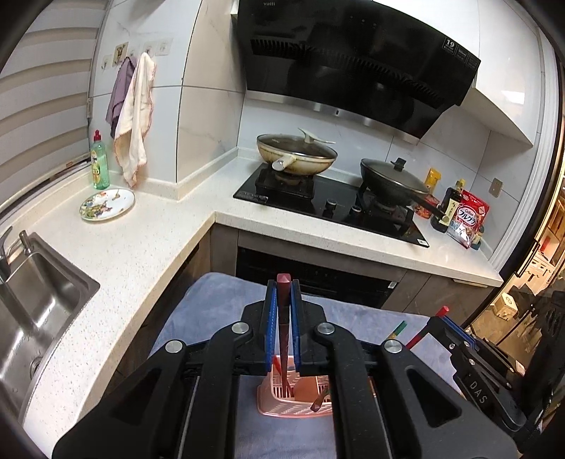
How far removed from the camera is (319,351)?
69 mm

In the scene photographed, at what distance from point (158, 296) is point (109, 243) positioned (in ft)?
0.67

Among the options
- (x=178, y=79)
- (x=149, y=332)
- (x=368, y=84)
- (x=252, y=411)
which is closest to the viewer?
(x=252, y=411)

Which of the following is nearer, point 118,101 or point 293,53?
point 118,101

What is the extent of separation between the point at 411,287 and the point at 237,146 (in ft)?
3.50

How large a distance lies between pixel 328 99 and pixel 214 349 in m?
1.02

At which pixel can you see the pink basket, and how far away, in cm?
(283,406), 20.4 cm

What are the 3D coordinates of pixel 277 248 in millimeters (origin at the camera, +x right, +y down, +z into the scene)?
(-18, 60, 675)

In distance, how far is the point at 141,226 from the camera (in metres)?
0.49

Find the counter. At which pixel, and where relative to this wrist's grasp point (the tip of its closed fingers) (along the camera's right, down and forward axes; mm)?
(141, 247), offset (-331, 9, 300)

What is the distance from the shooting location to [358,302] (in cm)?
77.2

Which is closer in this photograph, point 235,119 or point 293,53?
point 293,53

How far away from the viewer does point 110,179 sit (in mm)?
608

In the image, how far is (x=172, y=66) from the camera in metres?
0.41

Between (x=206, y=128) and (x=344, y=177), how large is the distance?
0.72m

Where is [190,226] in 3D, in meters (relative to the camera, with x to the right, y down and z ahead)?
(-0.244, -0.006, 0.534)

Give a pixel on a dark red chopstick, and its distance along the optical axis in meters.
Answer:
[283,332], 0.128 meters

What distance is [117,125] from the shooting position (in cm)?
44.7

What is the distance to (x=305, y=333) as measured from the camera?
78mm

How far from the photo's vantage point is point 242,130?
1.05 m
